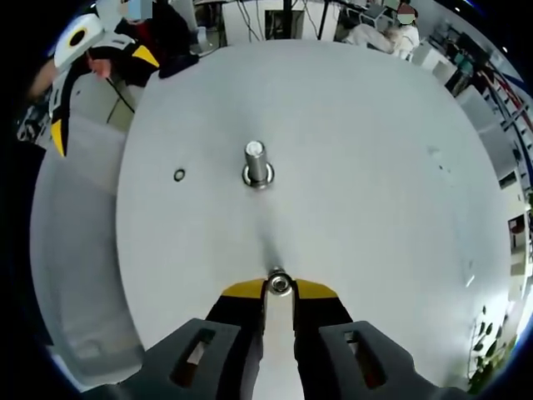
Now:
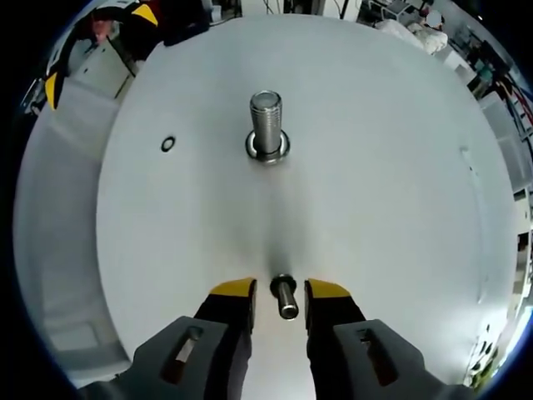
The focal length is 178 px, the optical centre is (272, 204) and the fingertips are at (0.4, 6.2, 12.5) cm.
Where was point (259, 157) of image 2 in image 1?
[252, 185]
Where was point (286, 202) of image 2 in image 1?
[274, 217]
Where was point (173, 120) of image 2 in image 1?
[180, 154]
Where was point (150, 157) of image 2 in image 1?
[163, 188]
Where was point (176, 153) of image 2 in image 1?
[186, 183]
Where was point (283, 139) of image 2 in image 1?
[269, 169]
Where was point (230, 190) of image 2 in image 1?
[232, 210]
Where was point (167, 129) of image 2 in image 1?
[176, 162]
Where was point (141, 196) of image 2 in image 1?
[159, 219]
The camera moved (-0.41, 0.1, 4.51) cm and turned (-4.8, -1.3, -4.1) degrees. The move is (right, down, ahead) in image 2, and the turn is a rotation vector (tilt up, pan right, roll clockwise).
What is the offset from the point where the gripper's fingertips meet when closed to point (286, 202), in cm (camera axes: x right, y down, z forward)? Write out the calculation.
In image 1: (274, 217)
Lens distortion: small
Corrected for the turn = (274, 217) rotated by (4.8, 1.3, 4.1) degrees = (278, 202)
Parallax in x = 278 - 286 = -8 px, too small to triangulate
Depth by eye ≈ 14.2 cm
Right of the camera = (x - centre x) × depth / focal length = (286 - 272) × 14.2 / 178 = 1.1 cm
Down from the camera = (y - centre y) × depth / focal length = (202 - 204) × 14.2 / 178 = -0.2 cm
From the fingertips = (right, down, depth) - fingertips = (1.1, -0.2, 14.2) - (0.4, 6.2, 12.5) = (0.7, -6.4, 1.7) cm
Between the fingers? no
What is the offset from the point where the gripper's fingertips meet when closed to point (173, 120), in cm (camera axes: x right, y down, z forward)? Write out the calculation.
In image 1: (180, 154)
Lens distortion: too large to triangulate
Depth by eye ≈ 16.4 cm
Right of the camera ≈ -11.3 cm
Down from the camera ≈ -9.6 cm
From the fingertips = (right, down, depth) - fingertips = (-11.3, -9.6, 16.4) - (0.4, 6.2, 12.5) = (-11.7, -15.8, 3.9) cm
Between the fingers? no
